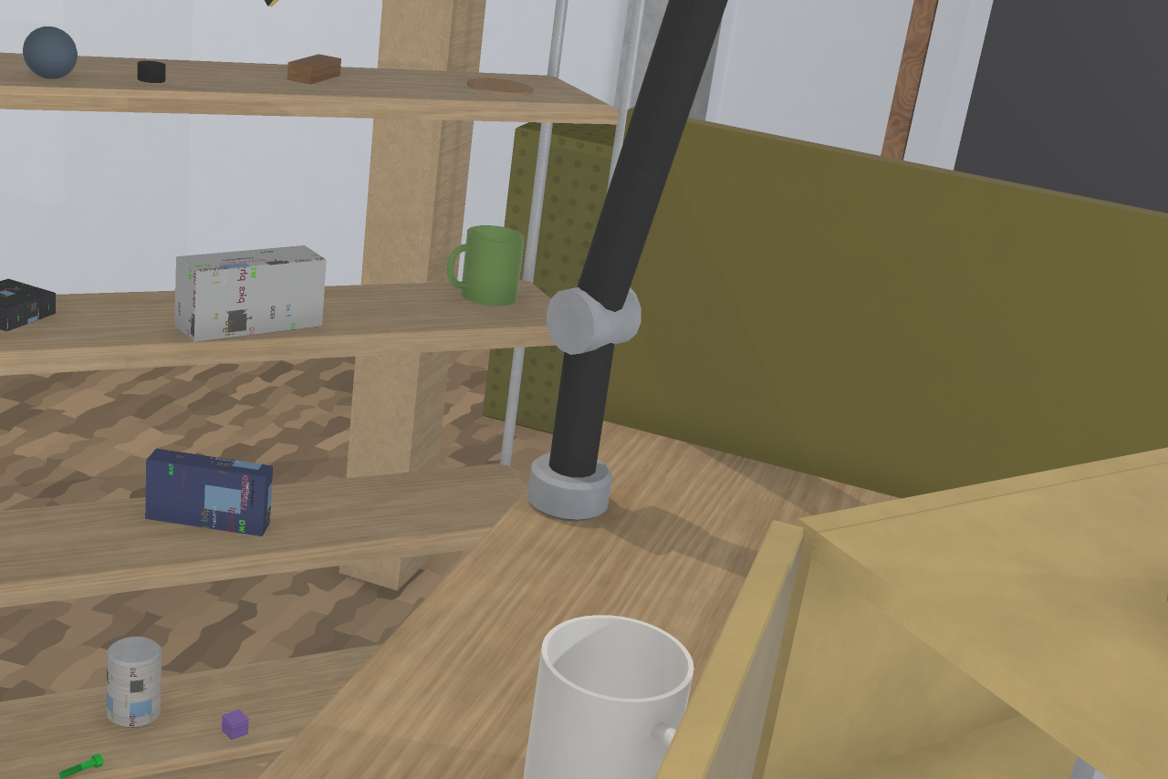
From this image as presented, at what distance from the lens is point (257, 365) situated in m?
3.337

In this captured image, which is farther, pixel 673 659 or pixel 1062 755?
pixel 673 659

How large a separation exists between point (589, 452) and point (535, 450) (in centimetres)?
194.5

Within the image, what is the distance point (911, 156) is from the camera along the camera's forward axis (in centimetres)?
417.9

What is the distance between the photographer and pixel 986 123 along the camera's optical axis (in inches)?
101.20

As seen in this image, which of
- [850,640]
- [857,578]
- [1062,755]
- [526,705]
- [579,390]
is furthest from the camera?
[579,390]

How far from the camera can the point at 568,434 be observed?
3.806ft

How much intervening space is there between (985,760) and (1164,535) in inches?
5.63

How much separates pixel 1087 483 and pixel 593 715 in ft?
0.923

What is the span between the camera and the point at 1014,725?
2.355 feet

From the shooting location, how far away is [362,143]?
3.407 metres

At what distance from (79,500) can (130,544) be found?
2.671 ft

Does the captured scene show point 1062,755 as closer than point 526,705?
Yes

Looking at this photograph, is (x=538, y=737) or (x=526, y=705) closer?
(x=538, y=737)

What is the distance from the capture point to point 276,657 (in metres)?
2.269

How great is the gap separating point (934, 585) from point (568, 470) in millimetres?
633

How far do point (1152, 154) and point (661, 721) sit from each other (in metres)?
2.055

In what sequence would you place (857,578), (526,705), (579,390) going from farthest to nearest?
(579,390), (526,705), (857,578)

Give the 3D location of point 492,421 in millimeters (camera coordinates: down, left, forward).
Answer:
(73, 206, 3217)

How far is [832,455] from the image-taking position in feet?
4.301

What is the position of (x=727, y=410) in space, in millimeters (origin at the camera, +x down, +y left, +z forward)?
(20, -134, 1331)

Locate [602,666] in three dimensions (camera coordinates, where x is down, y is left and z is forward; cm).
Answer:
(16.4, -1.1, 84.8)

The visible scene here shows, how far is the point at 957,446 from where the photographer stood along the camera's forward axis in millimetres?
1270
